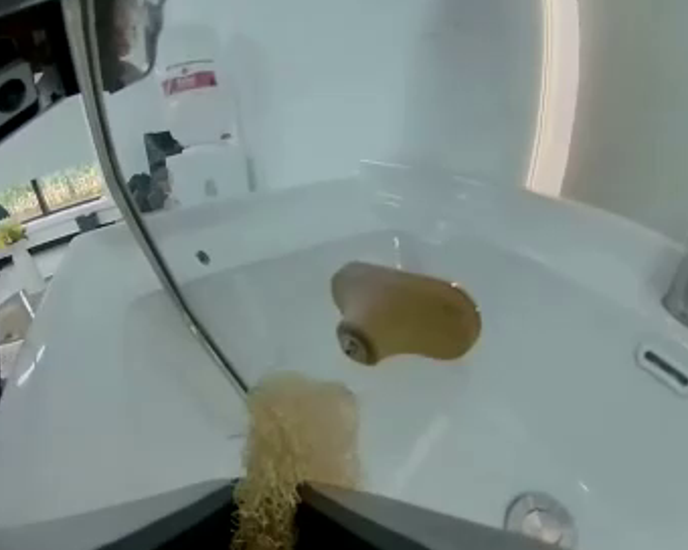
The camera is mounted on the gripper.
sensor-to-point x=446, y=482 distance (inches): 8.7
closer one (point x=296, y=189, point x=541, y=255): point x=541, y=255
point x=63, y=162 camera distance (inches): 105.4
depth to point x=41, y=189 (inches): 102.7
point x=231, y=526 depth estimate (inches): 2.8
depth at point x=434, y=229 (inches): 14.8
